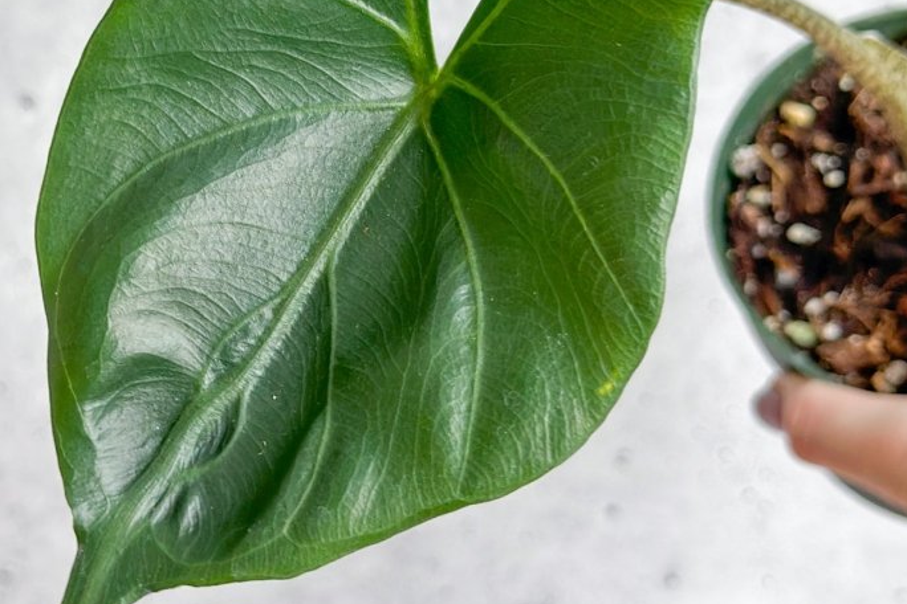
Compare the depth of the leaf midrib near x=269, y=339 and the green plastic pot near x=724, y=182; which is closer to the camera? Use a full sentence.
Of the leaf midrib near x=269, y=339 and the green plastic pot near x=724, y=182, nearest the camera position is the leaf midrib.
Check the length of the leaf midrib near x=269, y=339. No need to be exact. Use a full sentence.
Measured along its longest side, the leaf midrib near x=269, y=339 is about 4 inches.
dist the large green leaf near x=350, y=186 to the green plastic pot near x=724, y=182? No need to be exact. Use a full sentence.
The distance from the large green leaf near x=350, y=186 to the green plastic pot near x=724, y=182 is 6 inches.
